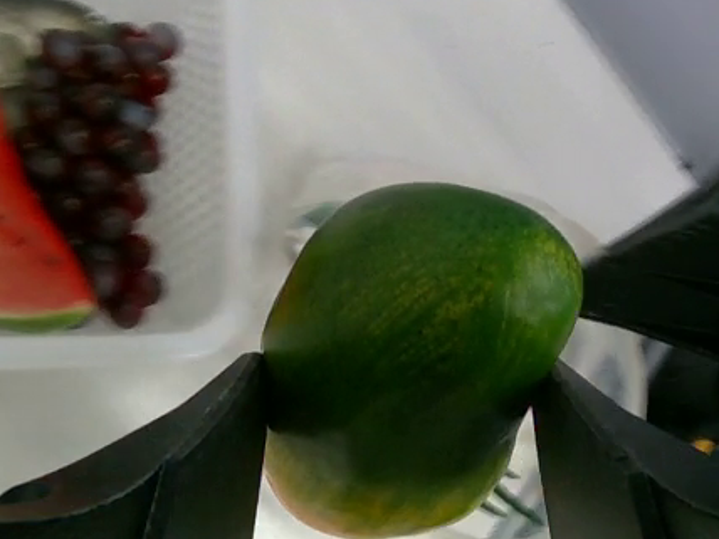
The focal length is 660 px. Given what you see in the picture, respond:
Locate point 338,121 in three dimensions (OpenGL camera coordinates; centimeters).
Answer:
(-1.5, 11.2, -50.4)

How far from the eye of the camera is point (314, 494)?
135mm

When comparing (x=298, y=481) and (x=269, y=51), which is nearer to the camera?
(x=298, y=481)

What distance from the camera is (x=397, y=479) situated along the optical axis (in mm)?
126

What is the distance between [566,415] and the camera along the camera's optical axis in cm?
11.6

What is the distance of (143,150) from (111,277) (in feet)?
0.245

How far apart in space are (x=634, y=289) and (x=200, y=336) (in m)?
0.191

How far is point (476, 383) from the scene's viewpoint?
119mm

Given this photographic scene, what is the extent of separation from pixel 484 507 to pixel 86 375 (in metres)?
0.281

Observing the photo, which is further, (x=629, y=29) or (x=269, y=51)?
(x=629, y=29)

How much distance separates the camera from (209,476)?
0.328 ft

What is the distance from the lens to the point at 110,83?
368 millimetres

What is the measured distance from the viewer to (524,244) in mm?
121

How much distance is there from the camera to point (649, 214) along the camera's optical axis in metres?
0.641

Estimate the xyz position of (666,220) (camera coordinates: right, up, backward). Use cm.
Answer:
(11.7, 1.9, -24.1)

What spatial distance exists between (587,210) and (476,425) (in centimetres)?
51.8

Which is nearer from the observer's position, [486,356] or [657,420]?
[486,356]

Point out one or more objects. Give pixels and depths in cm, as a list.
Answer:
- tray (42, 348): 27.8 cm
- green-orange fruit (414, 351): 11.7 cm
